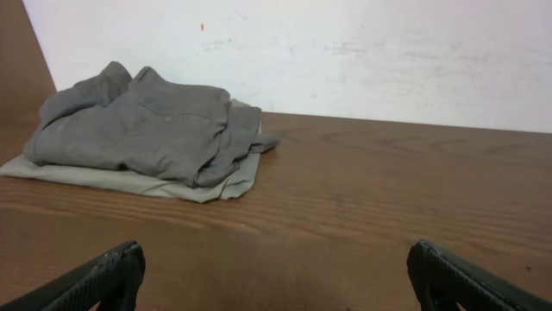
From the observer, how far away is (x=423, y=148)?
516mm

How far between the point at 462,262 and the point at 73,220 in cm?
38.0

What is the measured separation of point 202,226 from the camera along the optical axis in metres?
0.324

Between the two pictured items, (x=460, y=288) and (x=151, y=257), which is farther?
(x=151, y=257)

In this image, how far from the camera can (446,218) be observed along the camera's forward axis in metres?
0.355

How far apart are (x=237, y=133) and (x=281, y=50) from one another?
0.699 ft

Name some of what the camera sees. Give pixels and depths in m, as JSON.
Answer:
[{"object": "white wall", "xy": [345, 52], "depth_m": 0.544}]

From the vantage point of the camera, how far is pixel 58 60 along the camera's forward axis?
590 millimetres

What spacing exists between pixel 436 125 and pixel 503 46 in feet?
0.595

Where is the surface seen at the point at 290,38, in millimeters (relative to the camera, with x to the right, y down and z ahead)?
(22, -226, 539)

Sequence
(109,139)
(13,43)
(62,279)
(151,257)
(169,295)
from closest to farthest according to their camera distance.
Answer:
(62,279) < (169,295) < (151,257) < (109,139) < (13,43)

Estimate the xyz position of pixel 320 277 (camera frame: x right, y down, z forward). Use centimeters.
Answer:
(4.1, 12.0, 27.5)

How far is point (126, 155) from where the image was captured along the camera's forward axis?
33.7 centimetres

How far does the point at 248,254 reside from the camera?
0.966ft

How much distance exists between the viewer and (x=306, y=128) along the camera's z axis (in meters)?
0.559

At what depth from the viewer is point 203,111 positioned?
470 mm

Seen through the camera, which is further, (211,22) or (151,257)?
(211,22)

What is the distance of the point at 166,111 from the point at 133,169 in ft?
0.498
